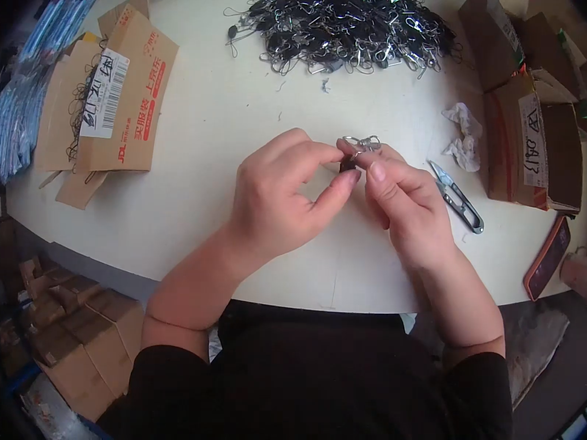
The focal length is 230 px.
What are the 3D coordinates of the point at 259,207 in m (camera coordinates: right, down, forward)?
(-0.023, -0.008, 0.150)

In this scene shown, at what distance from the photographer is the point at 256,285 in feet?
0.936

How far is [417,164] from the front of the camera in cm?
23.3

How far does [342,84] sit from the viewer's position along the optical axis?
0.747 ft

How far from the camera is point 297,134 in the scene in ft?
0.510

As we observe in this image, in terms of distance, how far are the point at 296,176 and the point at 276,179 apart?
0.014 m

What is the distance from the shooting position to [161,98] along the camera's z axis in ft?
0.821

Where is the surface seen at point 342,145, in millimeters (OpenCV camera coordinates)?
(39, -60, 172)

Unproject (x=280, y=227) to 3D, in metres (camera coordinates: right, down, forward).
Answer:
(-0.009, 0.006, 0.159)

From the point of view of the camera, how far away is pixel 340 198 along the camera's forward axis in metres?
0.169

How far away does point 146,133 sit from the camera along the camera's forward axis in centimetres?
24.5

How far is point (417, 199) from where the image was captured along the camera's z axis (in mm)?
149

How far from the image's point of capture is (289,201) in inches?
5.97
